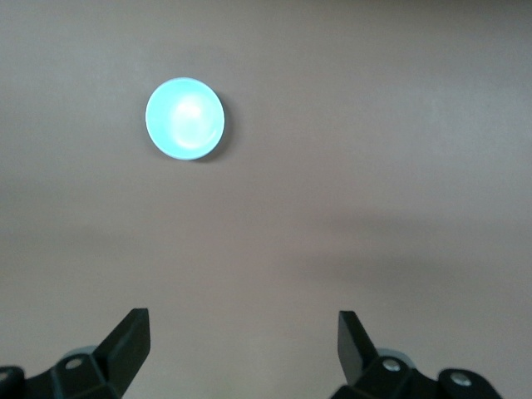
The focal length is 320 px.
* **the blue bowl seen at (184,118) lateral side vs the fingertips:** left
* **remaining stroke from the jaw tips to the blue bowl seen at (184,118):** 15.0 inches
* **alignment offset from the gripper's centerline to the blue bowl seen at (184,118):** left 4.8 inches / up 6.0 inches
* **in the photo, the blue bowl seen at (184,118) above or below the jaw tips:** above
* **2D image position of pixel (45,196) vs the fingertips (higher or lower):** higher
